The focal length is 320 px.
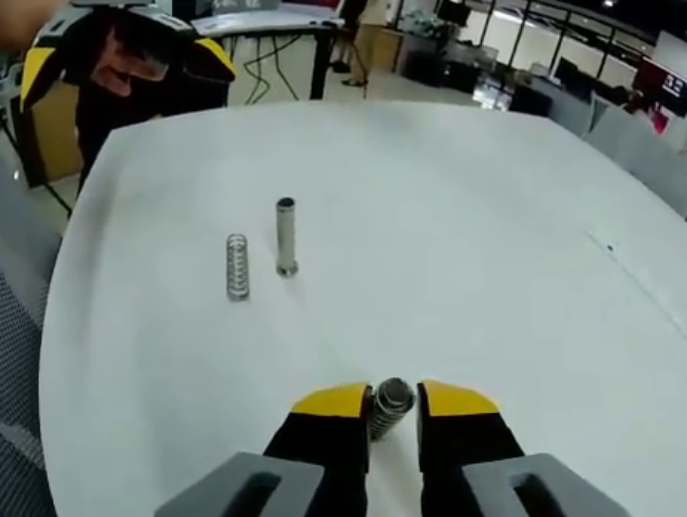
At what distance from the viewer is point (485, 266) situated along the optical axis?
9.86 inches

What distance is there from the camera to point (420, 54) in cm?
409.0

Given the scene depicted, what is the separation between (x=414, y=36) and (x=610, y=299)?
5161 millimetres

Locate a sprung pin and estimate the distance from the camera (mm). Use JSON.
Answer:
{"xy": [390, 404], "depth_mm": 115}

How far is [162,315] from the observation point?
0.182 meters

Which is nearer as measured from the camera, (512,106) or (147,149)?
(147,149)

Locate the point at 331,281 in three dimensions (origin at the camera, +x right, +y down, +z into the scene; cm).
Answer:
(-0.8, 1.6, 22.2)

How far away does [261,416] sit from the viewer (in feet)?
0.484

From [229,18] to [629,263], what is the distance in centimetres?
84.8

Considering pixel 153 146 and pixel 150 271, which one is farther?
pixel 153 146

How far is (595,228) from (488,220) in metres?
0.198

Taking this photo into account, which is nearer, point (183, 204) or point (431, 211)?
point (183, 204)

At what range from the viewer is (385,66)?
4.293 m

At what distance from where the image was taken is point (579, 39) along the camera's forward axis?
10.573 feet

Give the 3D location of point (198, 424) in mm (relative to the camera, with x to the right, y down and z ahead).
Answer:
(-80, 87, 138)

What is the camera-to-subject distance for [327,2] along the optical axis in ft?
1.479

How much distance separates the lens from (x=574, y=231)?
1.043 feet

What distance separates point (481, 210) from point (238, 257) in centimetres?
25.3
